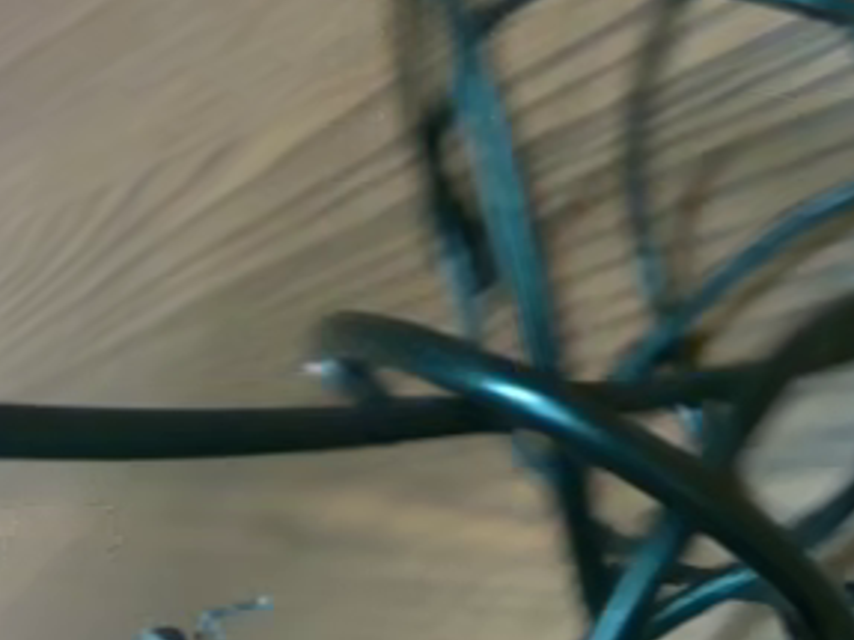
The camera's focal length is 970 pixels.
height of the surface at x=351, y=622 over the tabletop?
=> Relative to the tabletop, the height of the surface at x=351, y=622 is 0.0 centimetres.
